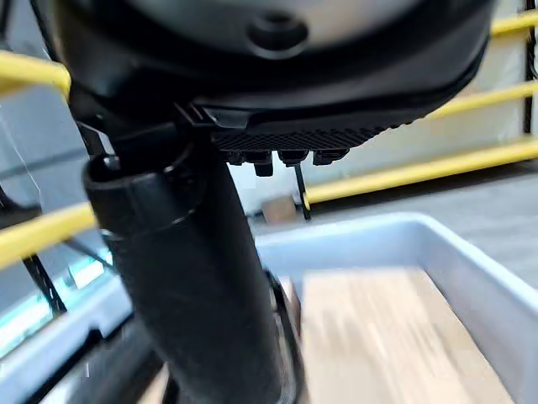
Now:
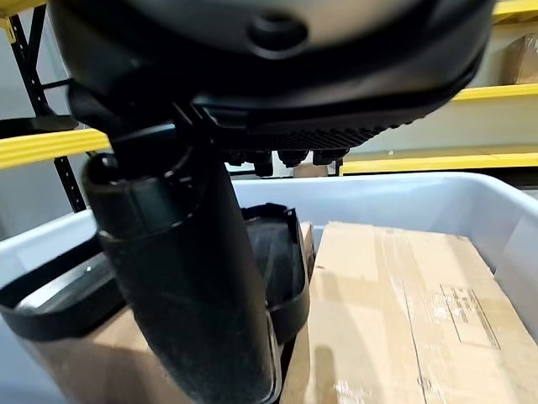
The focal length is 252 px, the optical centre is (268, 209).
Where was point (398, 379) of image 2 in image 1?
out of view
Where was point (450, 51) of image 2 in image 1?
on the gripper
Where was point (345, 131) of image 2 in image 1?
on the gripper
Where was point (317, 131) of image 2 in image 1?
on the gripper
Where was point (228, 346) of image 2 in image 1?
on the gripper
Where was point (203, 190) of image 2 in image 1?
on the gripper
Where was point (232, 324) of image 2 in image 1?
on the gripper
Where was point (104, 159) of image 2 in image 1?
on the gripper
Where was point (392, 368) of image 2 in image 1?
out of view
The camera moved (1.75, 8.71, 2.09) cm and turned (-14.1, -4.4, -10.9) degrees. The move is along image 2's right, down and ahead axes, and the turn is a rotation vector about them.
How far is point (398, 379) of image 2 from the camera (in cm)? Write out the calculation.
In image 1: out of view, so can't triangulate
Depth ≈ 15.8 cm
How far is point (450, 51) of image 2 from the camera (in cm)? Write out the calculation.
In image 1: it moves with the camera, so can't triangulate
Depth ≈ 4.8 cm
